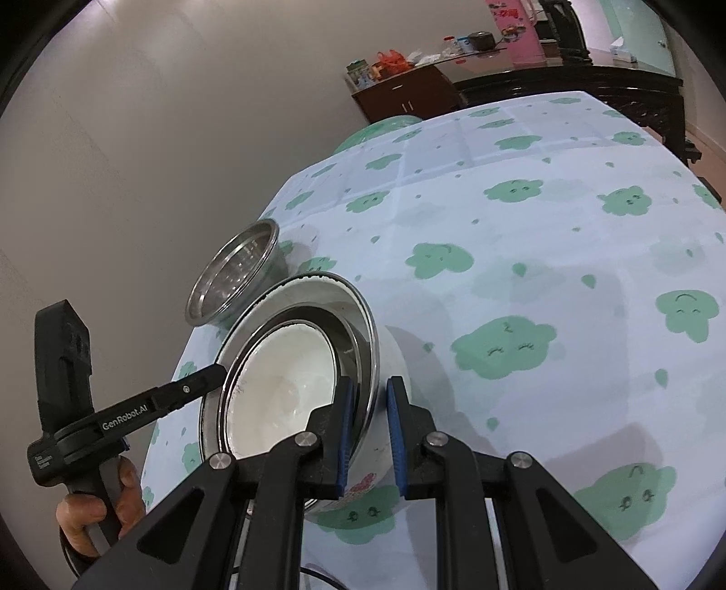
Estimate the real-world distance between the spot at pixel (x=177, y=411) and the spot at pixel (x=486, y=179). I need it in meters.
Around 0.507 m.
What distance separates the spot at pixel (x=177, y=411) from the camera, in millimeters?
Around 317 mm.
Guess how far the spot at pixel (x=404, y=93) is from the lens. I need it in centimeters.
Around 192.8 cm.
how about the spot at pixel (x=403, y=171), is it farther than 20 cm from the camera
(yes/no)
Yes.
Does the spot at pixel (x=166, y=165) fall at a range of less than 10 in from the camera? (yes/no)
No.
